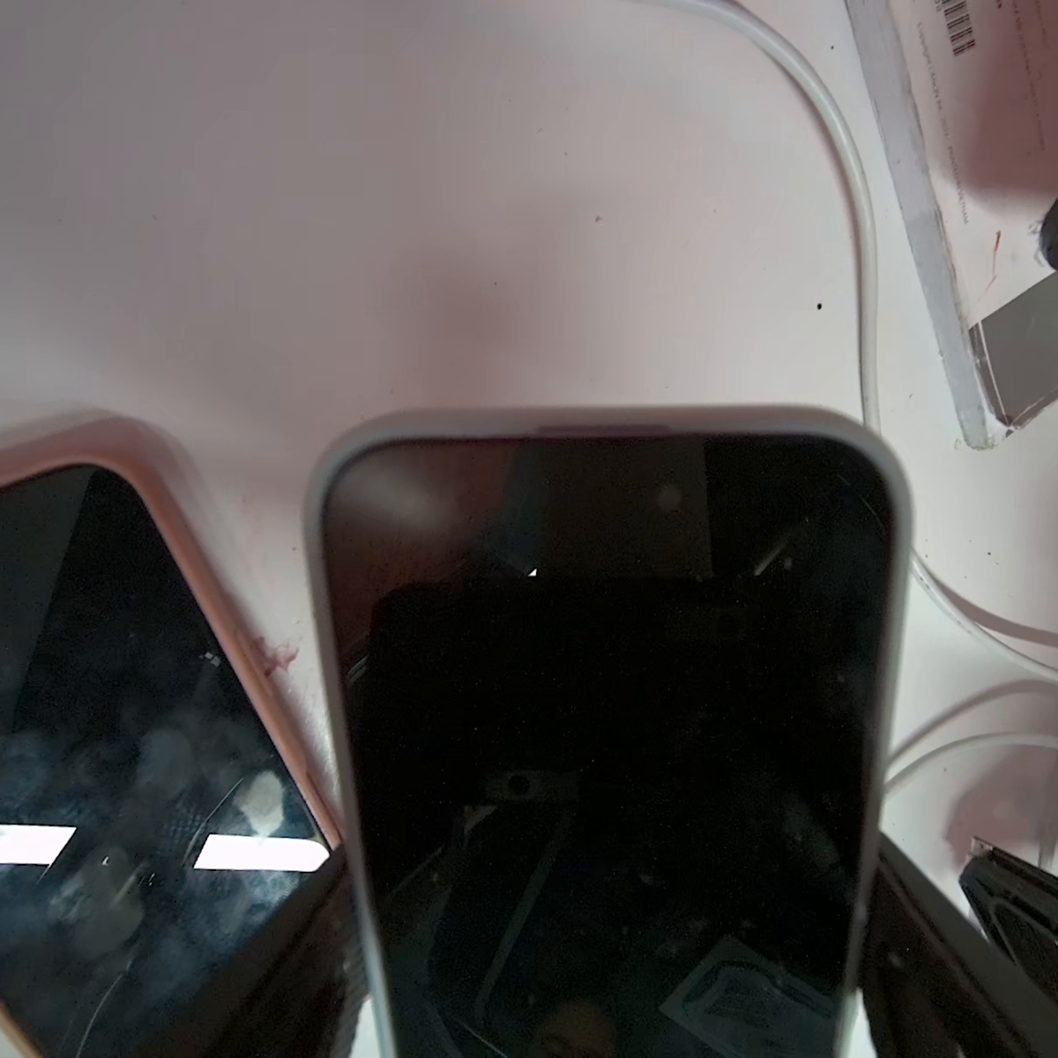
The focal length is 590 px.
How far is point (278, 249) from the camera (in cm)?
14.3
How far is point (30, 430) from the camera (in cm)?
13.1
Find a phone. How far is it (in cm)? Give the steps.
Location: (609, 600)
Opposite edges: (336, 734), (886, 734)
Size in pixels = 886 - 336 = 550 px
Physical size ~ 6.8 cm
Distance = focal length * physical size / size in pixels = 590 * 6.8 / 550 = 7.3 cm
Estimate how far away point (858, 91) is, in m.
0.195
